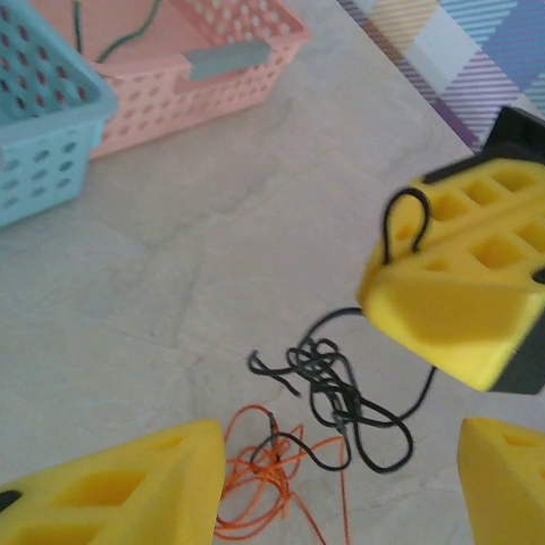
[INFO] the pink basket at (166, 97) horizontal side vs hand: left
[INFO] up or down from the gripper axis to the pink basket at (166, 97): up
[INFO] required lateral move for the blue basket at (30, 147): left
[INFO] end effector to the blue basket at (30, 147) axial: 0.143 meters
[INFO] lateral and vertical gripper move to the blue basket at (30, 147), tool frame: 0.143 meters to the left; 0.035 meters up
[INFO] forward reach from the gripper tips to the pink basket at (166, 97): 0.249 meters
